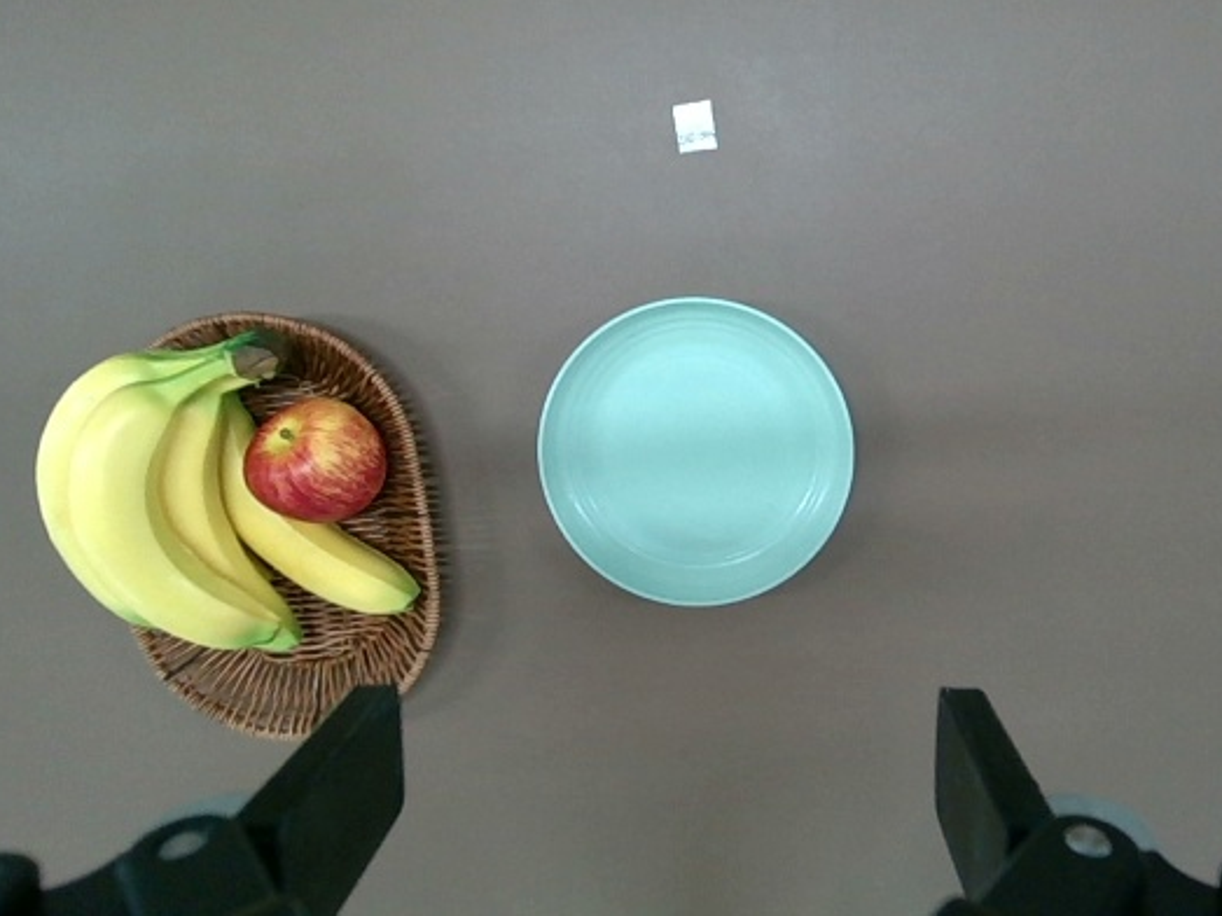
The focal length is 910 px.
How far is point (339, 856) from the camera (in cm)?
12.6
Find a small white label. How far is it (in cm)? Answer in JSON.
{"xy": [692, 115], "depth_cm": 56.3}
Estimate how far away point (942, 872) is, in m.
0.628
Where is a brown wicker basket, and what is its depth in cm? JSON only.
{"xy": [262, 695], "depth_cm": 60.1}
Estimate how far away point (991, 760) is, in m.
0.123
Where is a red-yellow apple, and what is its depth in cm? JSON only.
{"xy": [314, 461], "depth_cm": 52.1}
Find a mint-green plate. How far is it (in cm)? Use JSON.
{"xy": [692, 424], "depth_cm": 58.6}
